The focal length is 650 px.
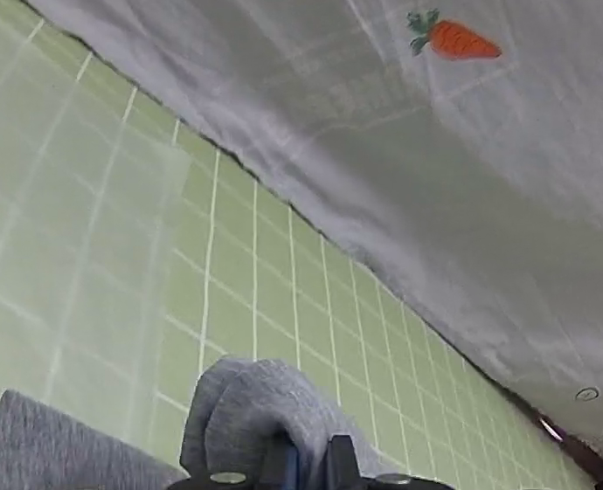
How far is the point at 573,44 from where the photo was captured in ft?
1.460

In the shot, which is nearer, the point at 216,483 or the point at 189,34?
the point at 216,483

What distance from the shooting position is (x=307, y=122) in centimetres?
48.4

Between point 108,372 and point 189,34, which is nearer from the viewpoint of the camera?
point 108,372

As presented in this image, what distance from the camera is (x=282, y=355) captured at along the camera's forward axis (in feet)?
1.234

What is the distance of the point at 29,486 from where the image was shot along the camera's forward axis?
0.181 metres

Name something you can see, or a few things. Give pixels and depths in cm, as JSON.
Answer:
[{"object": "grey garment", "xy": [259, 407], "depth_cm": 13.4}]

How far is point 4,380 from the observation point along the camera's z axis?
21.4 centimetres

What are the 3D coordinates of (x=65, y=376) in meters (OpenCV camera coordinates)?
(-0.092, 0.050, 0.239)

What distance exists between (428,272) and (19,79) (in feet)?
1.307

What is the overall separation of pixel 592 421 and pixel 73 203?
2.207ft

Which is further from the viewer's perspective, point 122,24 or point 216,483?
point 122,24

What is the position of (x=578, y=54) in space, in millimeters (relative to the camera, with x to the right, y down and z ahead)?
(208, -148, 450)

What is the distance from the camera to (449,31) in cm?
44.1

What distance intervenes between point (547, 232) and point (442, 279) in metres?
0.108

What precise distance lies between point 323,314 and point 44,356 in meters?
0.242

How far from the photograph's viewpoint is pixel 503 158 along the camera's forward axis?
50.3cm

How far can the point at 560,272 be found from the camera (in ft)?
1.930
